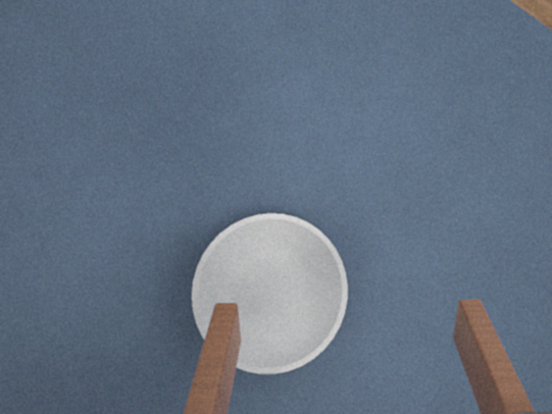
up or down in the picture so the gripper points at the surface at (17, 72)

up

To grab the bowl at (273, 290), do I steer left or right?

left

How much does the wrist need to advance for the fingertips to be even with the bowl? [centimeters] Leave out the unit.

9.8

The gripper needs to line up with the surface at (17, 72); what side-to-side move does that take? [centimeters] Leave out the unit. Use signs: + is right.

-18.5

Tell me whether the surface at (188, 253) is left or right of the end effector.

left

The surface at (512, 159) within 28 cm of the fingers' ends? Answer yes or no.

Yes.

